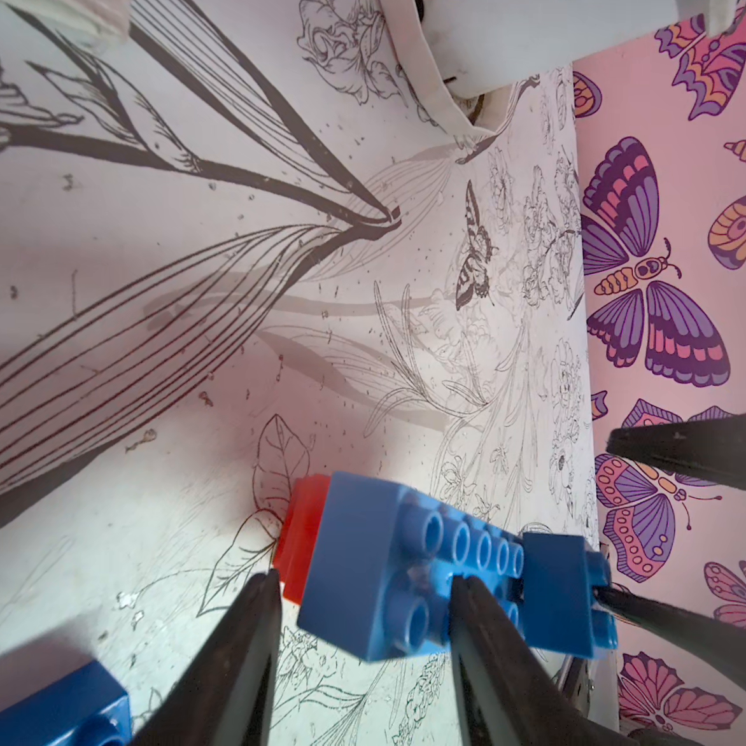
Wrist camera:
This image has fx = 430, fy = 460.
Straight-line range from the fingertips to the blue brick near (x=396, y=543): 1.8 centimetres.
